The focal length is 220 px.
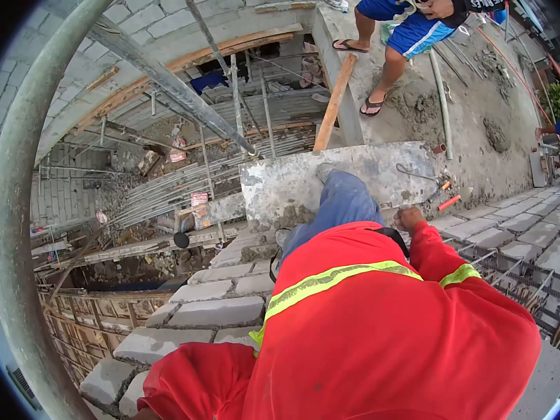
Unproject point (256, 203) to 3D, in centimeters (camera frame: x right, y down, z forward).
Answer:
(-13.2, -3.7, 121.1)

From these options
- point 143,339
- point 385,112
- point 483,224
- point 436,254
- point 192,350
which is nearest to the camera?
point 192,350

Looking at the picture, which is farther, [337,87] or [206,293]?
[337,87]

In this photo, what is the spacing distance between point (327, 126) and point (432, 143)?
2.588ft

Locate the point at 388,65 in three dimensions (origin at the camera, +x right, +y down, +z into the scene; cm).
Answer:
(48.5, -67.1, 72.5)

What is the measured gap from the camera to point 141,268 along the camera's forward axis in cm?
476.3

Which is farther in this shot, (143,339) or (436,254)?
(143,339)

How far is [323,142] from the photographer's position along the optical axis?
1.210 m

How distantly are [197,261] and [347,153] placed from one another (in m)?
4.964

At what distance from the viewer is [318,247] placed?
403 mm

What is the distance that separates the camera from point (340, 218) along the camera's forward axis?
1.740 ft

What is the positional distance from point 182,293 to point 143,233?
4375 millimetres

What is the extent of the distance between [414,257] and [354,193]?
0.243 metres

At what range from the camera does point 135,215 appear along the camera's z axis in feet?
13.960

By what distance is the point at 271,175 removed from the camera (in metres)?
1.198

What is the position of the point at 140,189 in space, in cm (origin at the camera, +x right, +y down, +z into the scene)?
(-336.7, -49.8, 437.8)

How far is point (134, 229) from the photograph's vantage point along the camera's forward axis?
14.014ft

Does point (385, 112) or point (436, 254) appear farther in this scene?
point (385, 112)

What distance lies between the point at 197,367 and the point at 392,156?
4.460 feet

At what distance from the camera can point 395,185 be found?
117.6 centimetres

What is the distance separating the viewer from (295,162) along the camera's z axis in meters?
1.194

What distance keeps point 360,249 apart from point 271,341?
22.0 cm

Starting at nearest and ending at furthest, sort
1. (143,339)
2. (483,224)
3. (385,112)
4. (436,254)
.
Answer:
(436,254) < (143,339) < (483,224) < (385,112)
